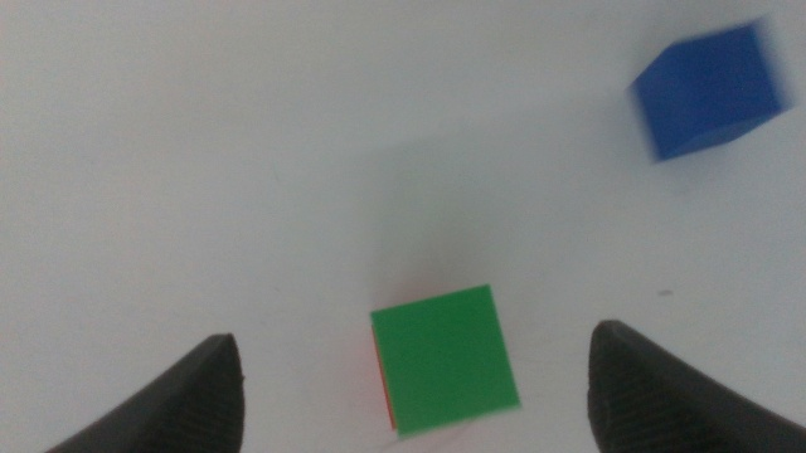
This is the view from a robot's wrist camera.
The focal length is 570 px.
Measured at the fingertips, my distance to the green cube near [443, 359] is 9 centimeters.
